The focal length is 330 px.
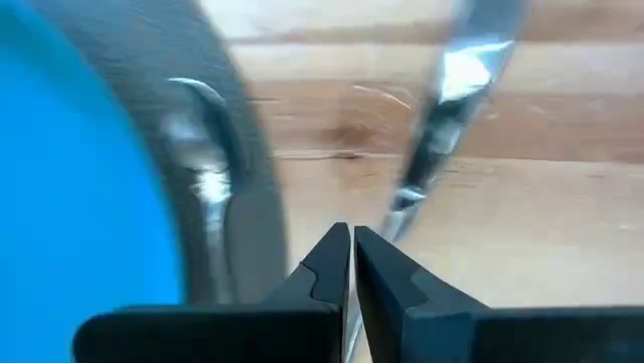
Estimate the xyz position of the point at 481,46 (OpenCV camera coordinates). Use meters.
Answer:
(0.061, -0.052, 0.124)

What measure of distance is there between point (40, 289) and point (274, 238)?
5.77 inches

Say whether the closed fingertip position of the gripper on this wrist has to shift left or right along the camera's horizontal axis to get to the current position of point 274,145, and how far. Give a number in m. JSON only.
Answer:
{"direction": "left", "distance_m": 0.032}

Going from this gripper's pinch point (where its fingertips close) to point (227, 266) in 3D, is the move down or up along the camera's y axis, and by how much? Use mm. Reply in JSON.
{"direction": "down", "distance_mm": 23}

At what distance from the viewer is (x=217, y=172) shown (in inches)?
5.79

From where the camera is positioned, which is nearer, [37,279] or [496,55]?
[496,55]

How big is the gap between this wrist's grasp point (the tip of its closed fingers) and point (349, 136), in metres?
0.050

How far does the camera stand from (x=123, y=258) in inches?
6.64

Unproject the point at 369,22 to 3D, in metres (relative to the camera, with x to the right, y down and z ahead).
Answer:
(0.019, -0.063, 0.127)

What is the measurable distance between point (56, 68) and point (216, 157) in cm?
8.3

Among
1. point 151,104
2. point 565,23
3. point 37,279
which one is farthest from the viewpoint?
point 37,279

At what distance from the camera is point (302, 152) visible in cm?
14.6

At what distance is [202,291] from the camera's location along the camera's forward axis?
0.166 m

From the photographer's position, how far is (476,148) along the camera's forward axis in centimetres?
13.5

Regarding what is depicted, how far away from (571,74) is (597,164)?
0.039 meters

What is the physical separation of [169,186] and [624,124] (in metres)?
0.192

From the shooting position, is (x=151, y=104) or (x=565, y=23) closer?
(x=565, y=23)

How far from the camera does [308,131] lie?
143 millimetres

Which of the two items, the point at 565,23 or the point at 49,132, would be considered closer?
the point at 565,23

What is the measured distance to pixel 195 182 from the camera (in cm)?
15.0

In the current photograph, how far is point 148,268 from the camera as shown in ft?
0.547

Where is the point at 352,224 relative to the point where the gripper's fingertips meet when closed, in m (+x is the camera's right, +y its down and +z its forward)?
(0.004, 0.001, 0.043)

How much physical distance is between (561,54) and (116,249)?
0.716 ft

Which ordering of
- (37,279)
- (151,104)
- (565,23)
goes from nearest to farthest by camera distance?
(565,23)
(151,104)
(37,279)

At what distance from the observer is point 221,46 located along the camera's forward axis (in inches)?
5.38

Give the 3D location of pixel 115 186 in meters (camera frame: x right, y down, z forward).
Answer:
(-0.100, 0.001, 0.158)
